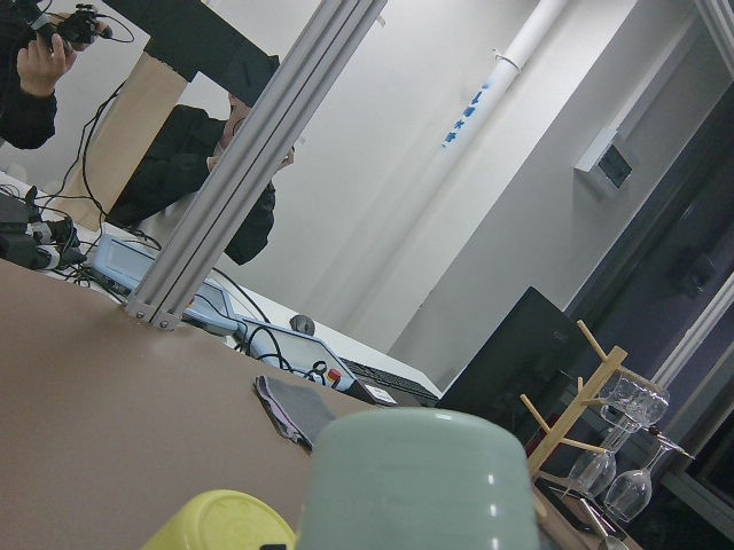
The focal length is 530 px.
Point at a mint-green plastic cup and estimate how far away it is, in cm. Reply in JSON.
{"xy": [406, 478], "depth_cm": 10.9}
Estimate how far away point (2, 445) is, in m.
0.38
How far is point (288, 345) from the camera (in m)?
1.21
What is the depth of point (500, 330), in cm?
108.0
